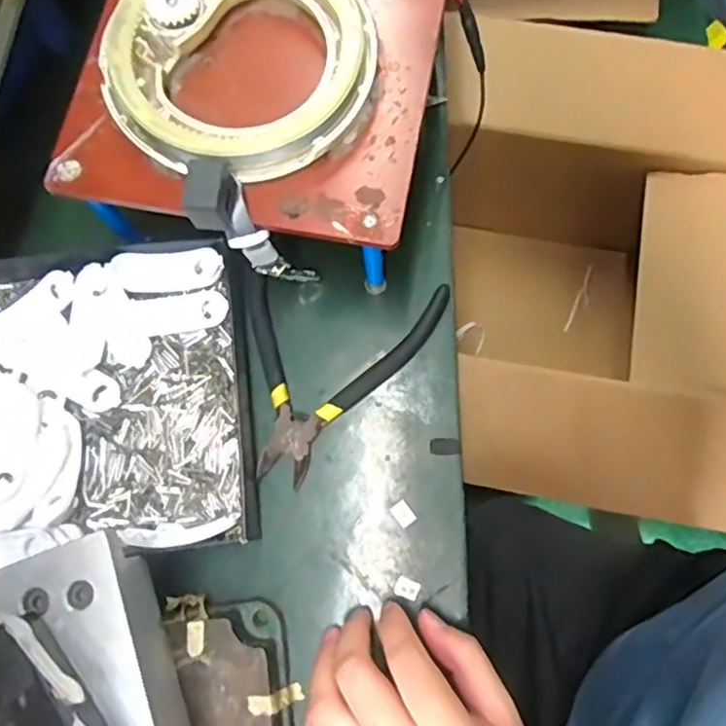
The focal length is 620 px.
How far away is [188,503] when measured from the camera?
0.364m

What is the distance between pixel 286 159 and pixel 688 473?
727 mm

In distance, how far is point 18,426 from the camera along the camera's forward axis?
1.194 feet

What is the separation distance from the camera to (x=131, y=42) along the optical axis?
1.019ft

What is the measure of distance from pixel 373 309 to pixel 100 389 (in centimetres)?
16.8

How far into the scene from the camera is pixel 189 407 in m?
0.371

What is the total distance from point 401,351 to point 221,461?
0.123 metres

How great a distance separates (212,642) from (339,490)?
102 mm

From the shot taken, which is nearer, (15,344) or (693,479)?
(15,344)

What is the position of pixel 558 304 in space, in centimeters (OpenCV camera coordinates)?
(37.5, -11.3, 117.0)

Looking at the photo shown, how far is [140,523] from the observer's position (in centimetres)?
35.5

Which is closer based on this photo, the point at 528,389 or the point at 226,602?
the point at 226,602

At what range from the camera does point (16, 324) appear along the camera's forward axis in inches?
14.86

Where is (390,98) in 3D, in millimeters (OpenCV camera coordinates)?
(15, -136, 317)

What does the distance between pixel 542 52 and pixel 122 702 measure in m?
0.936

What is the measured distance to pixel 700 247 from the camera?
0.839m

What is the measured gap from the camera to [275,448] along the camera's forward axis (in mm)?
368

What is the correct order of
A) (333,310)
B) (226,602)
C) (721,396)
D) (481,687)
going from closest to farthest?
1. (481,687)
2. (226,602)
3. (333,310)
4. (721,396)

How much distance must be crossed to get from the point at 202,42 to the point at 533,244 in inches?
35.99

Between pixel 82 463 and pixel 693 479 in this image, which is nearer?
pixel 82 463

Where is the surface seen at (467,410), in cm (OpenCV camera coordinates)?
(13.7, 6.1, 80.0)

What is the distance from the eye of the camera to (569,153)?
91.7 cm

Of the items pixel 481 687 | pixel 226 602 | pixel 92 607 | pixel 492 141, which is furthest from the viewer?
pixel 492 141
